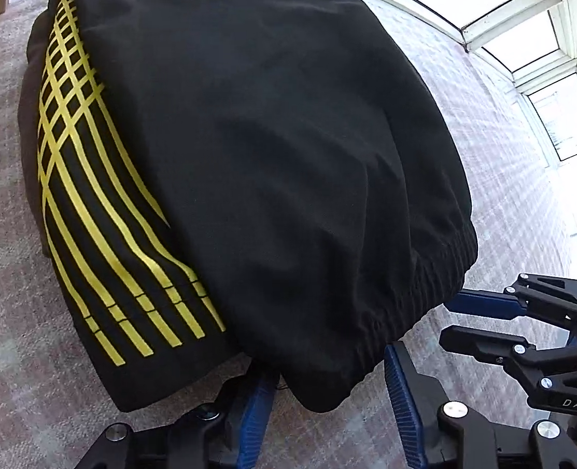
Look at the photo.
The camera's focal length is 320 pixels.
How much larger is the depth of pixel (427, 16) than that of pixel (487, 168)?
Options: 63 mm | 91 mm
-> 91 mm
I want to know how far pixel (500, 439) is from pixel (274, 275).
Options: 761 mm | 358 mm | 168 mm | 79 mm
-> 79 mm
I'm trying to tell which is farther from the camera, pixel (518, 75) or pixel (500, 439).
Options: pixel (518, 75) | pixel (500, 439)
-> pixel (518, 75)
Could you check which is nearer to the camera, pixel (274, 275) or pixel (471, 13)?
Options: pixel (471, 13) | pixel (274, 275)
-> pixel (274, 275)
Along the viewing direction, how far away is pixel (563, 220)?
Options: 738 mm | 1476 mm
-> 738 mm
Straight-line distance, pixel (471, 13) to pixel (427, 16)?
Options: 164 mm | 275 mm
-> 164 mm
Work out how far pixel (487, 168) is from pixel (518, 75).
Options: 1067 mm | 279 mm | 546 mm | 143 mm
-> 1067 mm
